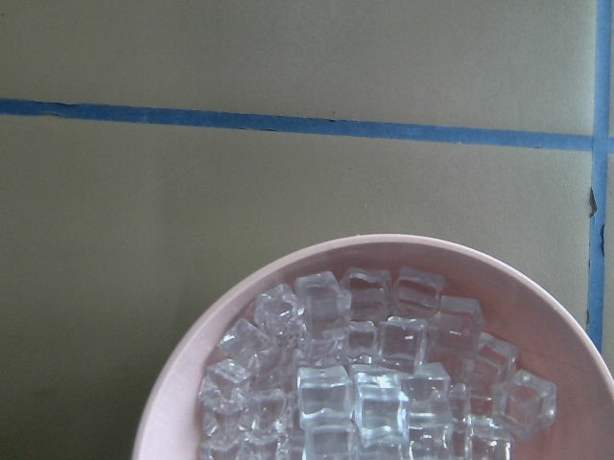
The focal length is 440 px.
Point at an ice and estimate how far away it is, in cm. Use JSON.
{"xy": [523, 400], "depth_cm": 21.3}
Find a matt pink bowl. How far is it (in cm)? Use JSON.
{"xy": [523, 315], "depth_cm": 19.6}
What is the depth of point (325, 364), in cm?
21.3
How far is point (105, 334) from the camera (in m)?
0.265
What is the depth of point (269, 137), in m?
0.270
